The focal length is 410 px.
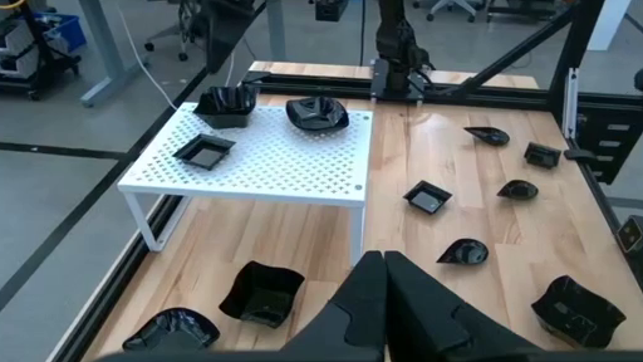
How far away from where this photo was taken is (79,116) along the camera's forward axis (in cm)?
263.7

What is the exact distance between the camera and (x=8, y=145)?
7.881ft

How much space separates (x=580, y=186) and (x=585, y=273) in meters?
0.214

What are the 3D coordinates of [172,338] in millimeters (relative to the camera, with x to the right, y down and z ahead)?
(-174, 185, 479)

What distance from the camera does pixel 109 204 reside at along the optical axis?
1983 mm

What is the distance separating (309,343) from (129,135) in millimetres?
2657

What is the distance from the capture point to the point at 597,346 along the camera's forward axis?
0.450 meters

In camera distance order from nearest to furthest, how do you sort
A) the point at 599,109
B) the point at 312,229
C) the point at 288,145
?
the point at 288,145 < the point at 312,229 < the point at 599,109

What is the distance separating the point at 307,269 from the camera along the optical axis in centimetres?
59.1

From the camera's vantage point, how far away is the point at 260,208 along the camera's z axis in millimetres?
700

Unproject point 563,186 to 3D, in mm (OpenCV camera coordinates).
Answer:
(444, 10, 715)

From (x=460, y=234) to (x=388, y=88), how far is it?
0.444 metres

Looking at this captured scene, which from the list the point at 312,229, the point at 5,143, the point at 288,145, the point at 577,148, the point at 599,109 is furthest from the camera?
the point at 5,143

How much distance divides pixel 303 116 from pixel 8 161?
92.56 inches

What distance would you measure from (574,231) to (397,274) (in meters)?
0.673

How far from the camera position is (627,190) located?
6.518 ft

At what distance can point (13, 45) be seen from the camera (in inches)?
105.14

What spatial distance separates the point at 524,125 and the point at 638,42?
11.399 feet

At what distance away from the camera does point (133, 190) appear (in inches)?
21.32

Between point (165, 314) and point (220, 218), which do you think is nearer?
point (165, 314)

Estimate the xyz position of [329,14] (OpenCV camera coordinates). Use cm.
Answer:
(4.6, -87.2, 218.1)

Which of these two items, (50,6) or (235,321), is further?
(50,6)

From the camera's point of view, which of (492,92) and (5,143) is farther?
(5,143)
